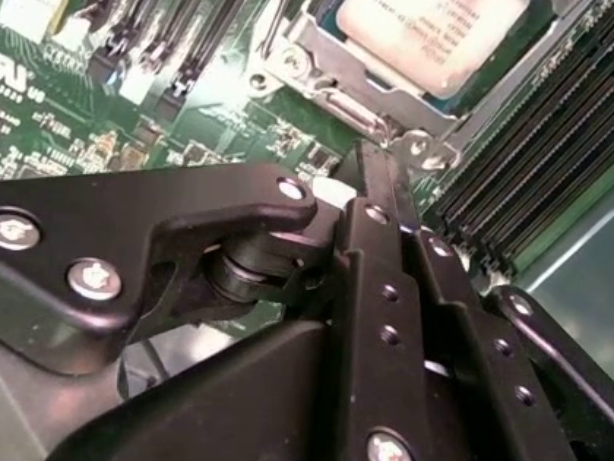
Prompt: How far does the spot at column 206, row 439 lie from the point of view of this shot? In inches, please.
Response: 2.6in

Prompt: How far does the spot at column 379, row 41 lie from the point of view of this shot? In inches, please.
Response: 6.4in

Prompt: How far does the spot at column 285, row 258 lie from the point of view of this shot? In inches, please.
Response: 4.5in

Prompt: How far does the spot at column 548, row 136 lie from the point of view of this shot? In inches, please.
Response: 7.2in

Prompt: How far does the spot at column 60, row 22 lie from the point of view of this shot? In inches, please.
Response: 5.5in

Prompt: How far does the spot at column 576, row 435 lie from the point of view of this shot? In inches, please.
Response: 4.1in

